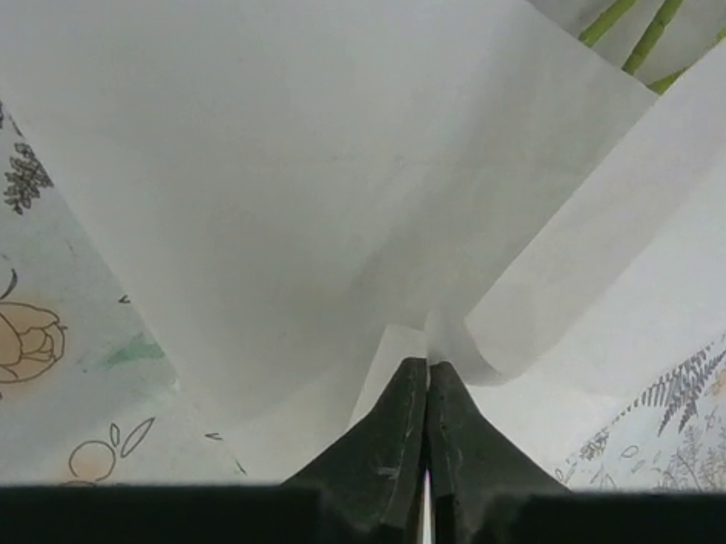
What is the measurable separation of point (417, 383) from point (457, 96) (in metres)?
0.088

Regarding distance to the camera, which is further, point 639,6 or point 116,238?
point 639,6

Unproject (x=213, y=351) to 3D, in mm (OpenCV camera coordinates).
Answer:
(-34, 18, 155)

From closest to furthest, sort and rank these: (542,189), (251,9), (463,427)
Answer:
(463,427), (251,9), (542,189)

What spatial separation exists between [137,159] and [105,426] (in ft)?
0.185

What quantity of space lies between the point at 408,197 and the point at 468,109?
30mm

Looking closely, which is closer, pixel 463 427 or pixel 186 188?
pixel 463 427

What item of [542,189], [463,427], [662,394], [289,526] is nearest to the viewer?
[289,526]

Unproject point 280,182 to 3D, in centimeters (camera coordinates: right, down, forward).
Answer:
(-1.8, -2.0, 15.4)

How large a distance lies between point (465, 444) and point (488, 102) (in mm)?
118

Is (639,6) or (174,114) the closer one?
(174,114)

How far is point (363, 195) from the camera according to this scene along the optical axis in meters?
0.168

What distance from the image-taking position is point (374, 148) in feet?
0.547

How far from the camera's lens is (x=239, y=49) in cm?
14.2

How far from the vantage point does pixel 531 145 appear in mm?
198

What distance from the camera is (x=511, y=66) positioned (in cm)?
18.5

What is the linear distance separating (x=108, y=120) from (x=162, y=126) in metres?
0.010

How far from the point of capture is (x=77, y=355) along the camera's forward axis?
138 mm

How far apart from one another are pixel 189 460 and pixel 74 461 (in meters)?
0.025

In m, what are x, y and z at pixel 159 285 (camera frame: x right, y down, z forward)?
(-0.042, 0.003, 0.144)

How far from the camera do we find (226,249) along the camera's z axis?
0.151m

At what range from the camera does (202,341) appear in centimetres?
15.3

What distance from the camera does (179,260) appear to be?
0.145m
